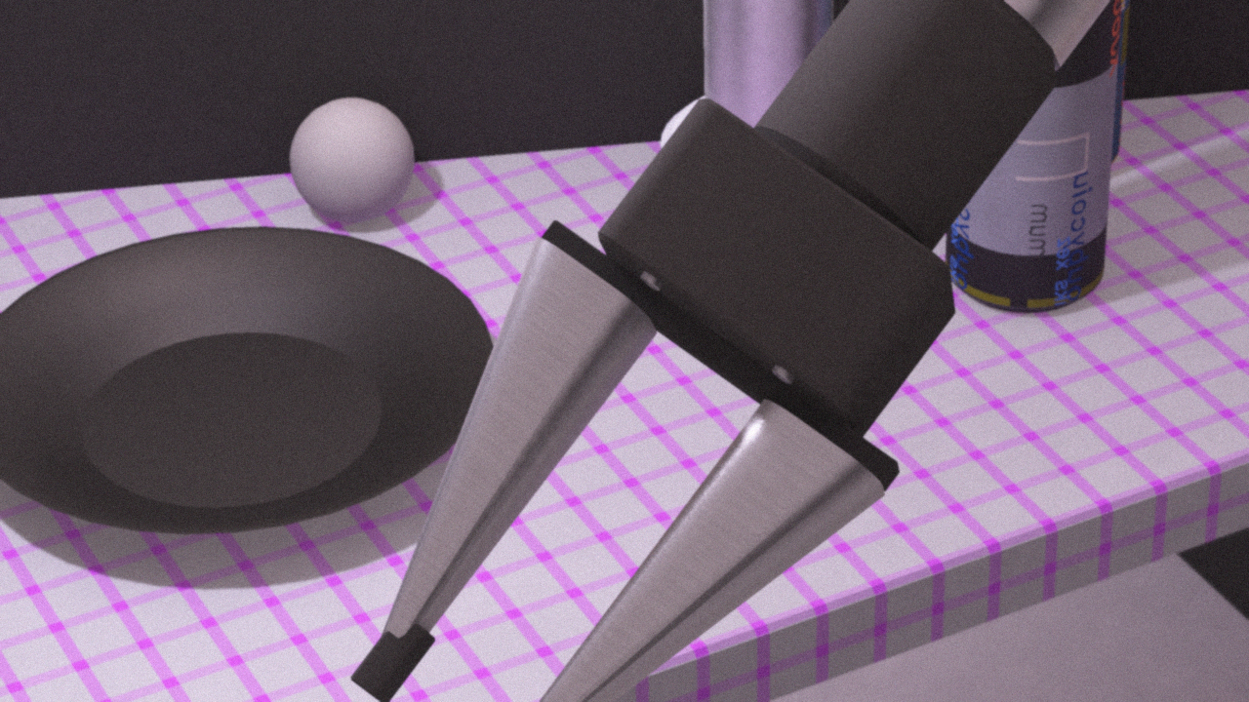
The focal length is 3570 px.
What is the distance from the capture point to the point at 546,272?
742 millimetres

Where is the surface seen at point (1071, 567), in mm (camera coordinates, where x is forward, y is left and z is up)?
(1098, -138, -67)

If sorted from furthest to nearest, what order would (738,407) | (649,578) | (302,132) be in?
(302,132) > (738,407) > (649,578)

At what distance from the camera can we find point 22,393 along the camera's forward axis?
1132 millimetres

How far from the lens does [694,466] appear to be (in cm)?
111.4

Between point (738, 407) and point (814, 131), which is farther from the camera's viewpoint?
point (738, 407)

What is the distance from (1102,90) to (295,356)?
27.4cm

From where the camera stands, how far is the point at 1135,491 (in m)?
1.098

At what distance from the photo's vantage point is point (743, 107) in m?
1.184

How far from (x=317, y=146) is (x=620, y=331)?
48.5cm

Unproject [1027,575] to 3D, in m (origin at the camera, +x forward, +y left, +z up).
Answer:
(1.090, -0.123, -0.069)

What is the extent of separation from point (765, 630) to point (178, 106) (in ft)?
1.058

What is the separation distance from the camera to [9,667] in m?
1.041

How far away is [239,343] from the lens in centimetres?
116.9

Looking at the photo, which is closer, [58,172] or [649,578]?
[649,578]

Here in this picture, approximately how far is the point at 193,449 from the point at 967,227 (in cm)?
26.2

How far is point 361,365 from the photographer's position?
45.54 inches

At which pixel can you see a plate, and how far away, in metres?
[233, 379], 1.152 metres
